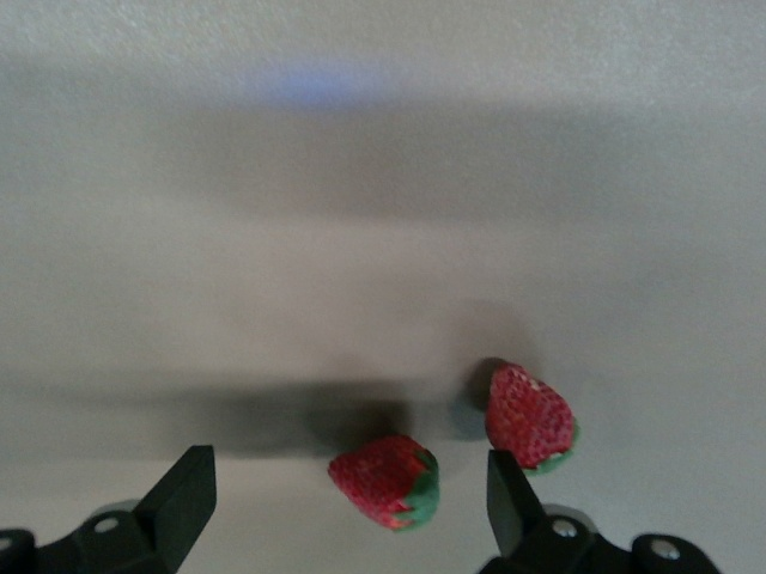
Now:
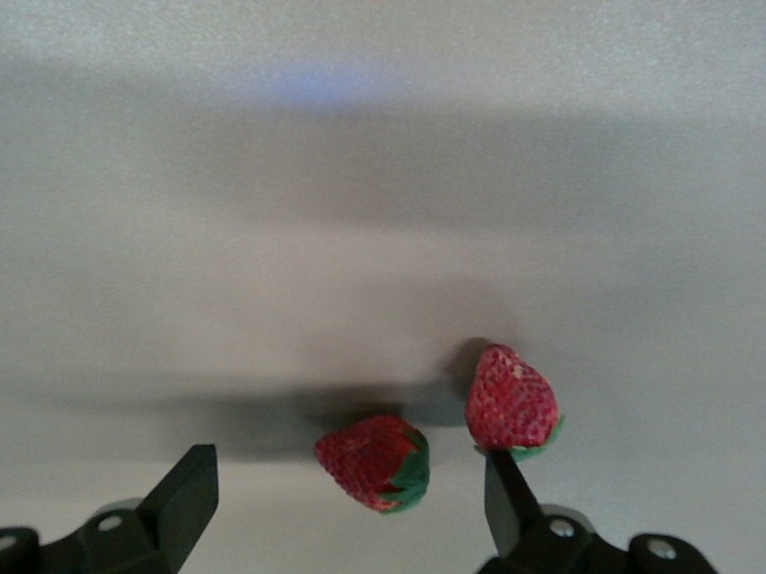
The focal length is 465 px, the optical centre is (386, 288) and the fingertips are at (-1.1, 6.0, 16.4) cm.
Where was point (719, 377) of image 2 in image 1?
[717, 377]
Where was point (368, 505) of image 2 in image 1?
[381, 523]
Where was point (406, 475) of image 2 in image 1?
[418, 495]
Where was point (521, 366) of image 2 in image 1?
[536, 381]
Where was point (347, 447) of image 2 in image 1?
[361, 469]
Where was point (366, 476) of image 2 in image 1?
[380, 497]
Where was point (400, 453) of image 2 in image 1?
[411, 474]
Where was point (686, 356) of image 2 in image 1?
[685, 357]
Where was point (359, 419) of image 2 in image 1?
[370, 436]
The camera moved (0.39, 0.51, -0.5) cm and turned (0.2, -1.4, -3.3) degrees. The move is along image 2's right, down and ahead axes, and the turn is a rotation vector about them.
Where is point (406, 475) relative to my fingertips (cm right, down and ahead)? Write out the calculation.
Same point in image 1: (418, 495)
Lens distortion: small
With the camera's turn undone = (418, 495) rotated by (-0.2, 1.4, 3.3) degrees = (417, 499)
Shift in y = 499 − 475 = 24 px
Pixels from centre = 499 − 288 = 211 px
Depth = (focal length × move down − pixels from centre × move ahead) ÷ shift = (465 × 0.51 − 211 × (-0.5)) ÷ 24 = (237.15 − (-105.5)) ÷ 24 = 342.65 ÷ 24 = 14.3 cm
Right of the camera = (x − centre x) × depth ÷ focal length = (406 − 386) × 14.3 ÷ 465 = 0.6 cm
Down from the camera = (y − centre y) × depth ÷ focal length = (475 − 288) × 14.3 ÷ 465 = 5.8 cm
Offset = (right, down, depth) − fingertips = (0.6, 5.8, 14.3) − (-1.1, 6.0, 16.4) = (1.7, -0.2, -2.1) cm
Between the fingers? yes
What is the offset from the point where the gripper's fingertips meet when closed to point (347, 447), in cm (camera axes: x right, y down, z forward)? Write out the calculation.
Same point in image 1: (361, 469)
Lens distortion: small
With the camera's turn undone = (361, 469) rotated by (-0.2, 1.4, 3.3) degrees = (362, 469)
Shift in y = 469 − 447 = 22 px
Pixels from centre = 469 − 288 = 181 px
Depth = (focal length × move down − pixels from centre × move ahead) ÷ shift = (465 × 0.51 − 181 × (-0.5)) ÷ 22 = (237.15 − (-90.5)) ÷ 22 = 327.65 ÷ 22 = 14.9 cm
Right of the camera = (x − centre x) × depth ÷ focal length = (347 − 386) × 14.9 ÷ 465 = -1.2 cm
Down from the camera = (y − centre y) × depth ÷ focal length = (447 − 288) × 14.9 ÷ 465 = 5.1 cm
Offset = (right, down, depth) − fingertips = (-1.2, 5.1, 14.9) − (-1.1, 6.0, 16.4) = (-0.1, -0.9, -1.5) cm
Between the fingers? maybe
